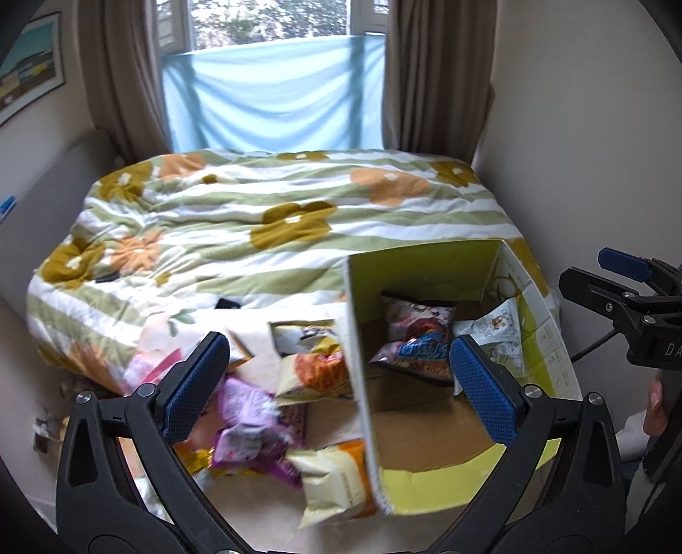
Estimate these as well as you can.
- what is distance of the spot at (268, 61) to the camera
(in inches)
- about 41.3 in
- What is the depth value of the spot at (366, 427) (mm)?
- about 198 mm
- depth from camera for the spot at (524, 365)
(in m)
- about 0.271 m
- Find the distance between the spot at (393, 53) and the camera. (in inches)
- about 35.4 in
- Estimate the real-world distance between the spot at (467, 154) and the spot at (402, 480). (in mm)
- about 1508 mm
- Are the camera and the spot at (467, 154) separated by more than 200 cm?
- no
